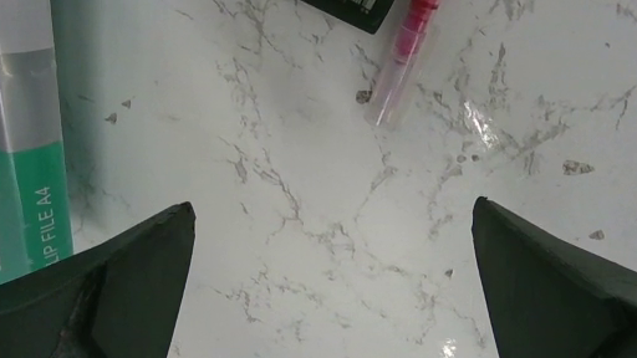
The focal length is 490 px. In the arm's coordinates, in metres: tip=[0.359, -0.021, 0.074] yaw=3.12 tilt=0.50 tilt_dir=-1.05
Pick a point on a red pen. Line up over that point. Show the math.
Red pen: pixel (395, 80)
Going straight down, the gripper lands at: (373, 132)
Offset right in the image ≈ 0.008 m
Offset up in the image ≈ 0.025 m
Image right, in the arm's axes = (cos(yaw), sin(yaw)) = (cos(3.12), sin(3.12)) = (-1.000, 0.022)
Image up, in the arm's axes = (-sin(yaw), cos(yaw)) = (-0.022, -1.000)
Move = offset right × image right + offset up × image up = 0.008 × (-1.000, 0.022) + 0.025 × (-0.022, -1.000) = (-0.009, -0.025) m
Goal = tip + move = (0.359, -0.021) + (-0.009, -0.025) = (0.350, -0.046) m
Distance to move = √((-0.009)² + (-0.025)²) = 0.027 m
Lined up already (within 0.02 m)? 0.027 ≥ 0.02, so no
